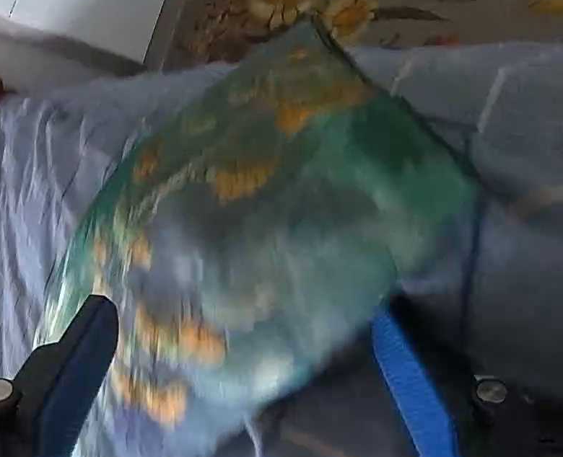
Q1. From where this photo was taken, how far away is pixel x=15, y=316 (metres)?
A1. 0.448 m

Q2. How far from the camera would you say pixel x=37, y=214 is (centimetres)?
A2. 38.7 cm

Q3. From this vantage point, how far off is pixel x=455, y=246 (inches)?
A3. 3.7 in

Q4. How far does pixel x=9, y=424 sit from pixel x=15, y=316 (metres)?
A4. 0.471 m

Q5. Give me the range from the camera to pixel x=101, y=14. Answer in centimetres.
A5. 133.0 cm

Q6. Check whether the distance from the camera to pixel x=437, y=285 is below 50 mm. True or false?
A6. False

